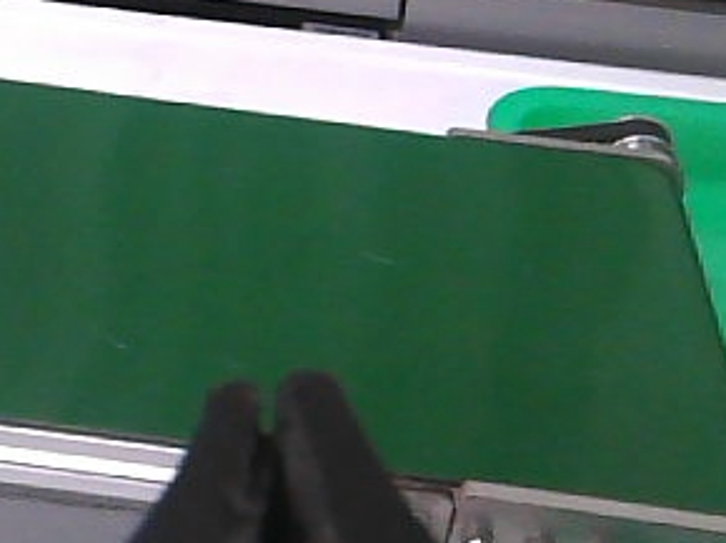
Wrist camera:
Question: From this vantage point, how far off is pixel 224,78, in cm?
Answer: Around 56.5 cm.

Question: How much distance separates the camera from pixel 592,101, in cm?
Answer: Around 52.7 cm.

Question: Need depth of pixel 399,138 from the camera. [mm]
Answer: Around 415 mm.

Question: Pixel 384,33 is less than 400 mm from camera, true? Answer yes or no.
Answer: No.

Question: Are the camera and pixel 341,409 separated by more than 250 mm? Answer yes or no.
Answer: No.

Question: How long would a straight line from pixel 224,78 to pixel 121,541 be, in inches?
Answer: Around 10.7 in.

